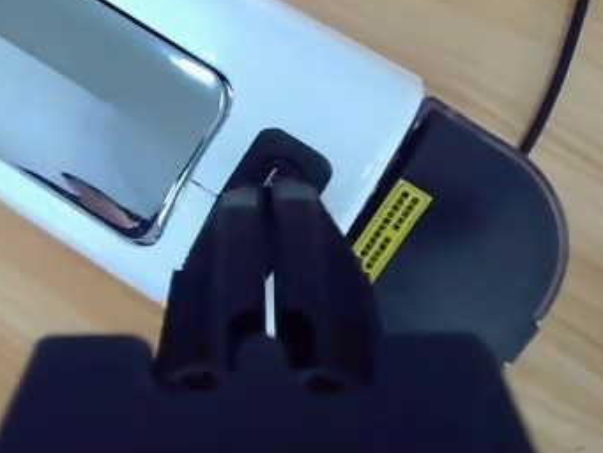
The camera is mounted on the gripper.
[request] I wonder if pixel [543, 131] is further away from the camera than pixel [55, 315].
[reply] nope
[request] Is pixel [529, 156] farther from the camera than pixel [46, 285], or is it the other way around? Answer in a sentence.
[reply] Measured from the camera, the farther of pixel [529, 156] and pixel [46, 285] is pixel [46, 285].
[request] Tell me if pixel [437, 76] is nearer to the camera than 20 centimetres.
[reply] nope
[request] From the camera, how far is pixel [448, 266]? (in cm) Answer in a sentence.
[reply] Looking through the camera, pixel [448, 266] is about 17.7 centimetres away.
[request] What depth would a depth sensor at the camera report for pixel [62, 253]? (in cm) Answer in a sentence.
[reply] Seen from the camera, pixel [62, 253] lies at a depth of 37.5 centimetres.
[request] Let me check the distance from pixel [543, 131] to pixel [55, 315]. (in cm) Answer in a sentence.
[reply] As the crow flies, pixel [543, 131] to pixel [55, 315] is 35.7 centimetres.
